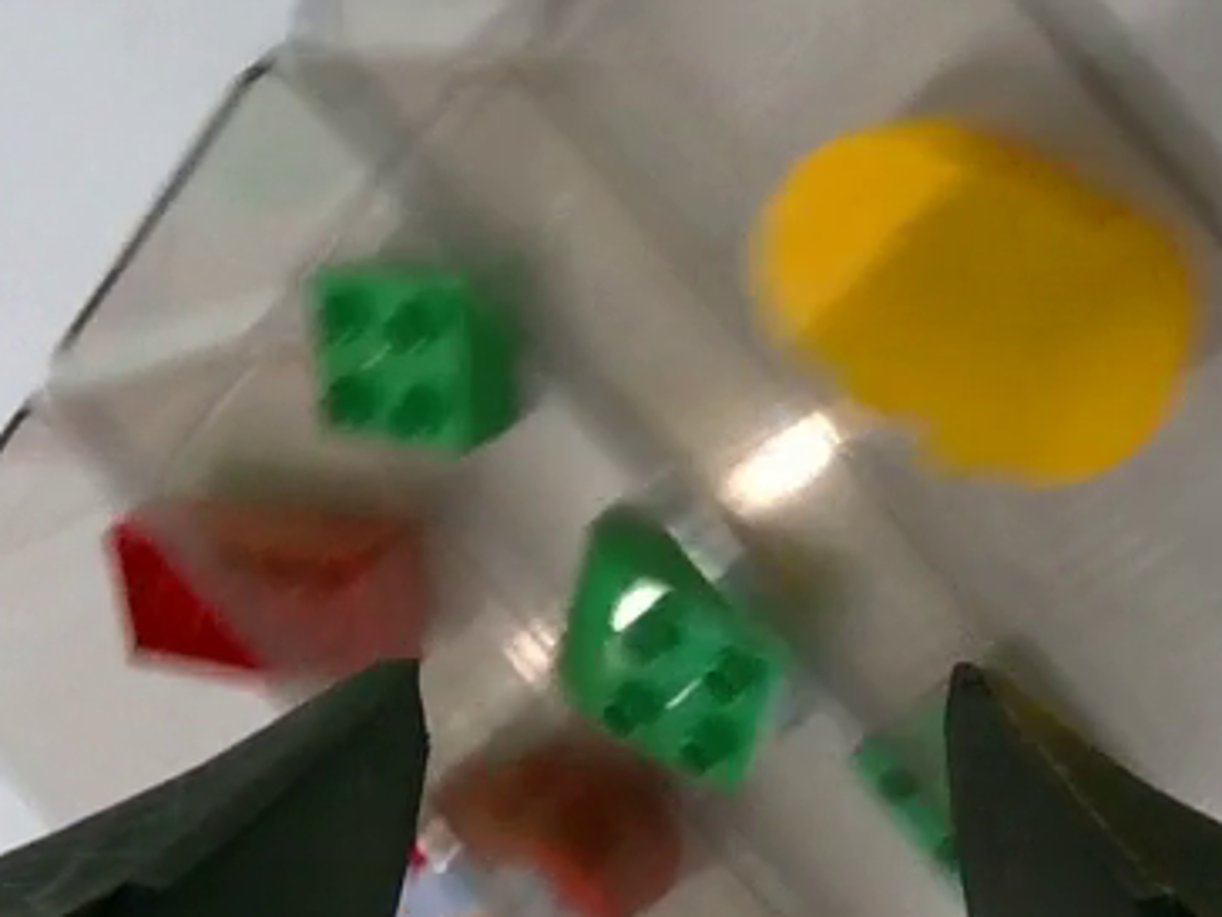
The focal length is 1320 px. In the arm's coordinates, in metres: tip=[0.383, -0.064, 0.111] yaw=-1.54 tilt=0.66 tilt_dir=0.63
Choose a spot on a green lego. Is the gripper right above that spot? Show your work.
Green lego: at (669, 663)
Where the gripper would land: (920, 473)
Offset right in the image ≈ -0.038 m
Offset up in the image ≈ -0.034 m
Image right, in the arm's axes = (cos(yaw), sin(yaw)) = (cos(-1.54), sin(-1.54)) = (0.031, -1.000)
Image up, in the arm's axes = (-sin(yaw), cos(yaw)) = (1.000, 0.031)
Move = offset right × image right + offset up × image up = -0.038 × (0.031, -1.000) + (-0.034) × (1.000, 0.031) = (-0.035, 0.037) m
Goal = tip + move = (0.383, -0.064) + (-0.035, 0.037) = (0.348, -0.027) m
Distance to move = √((-0.035)² + 0.037²) = 0.051 m
Lined up (within 0.02 m)? 0.051 ≥ 0.02, so no
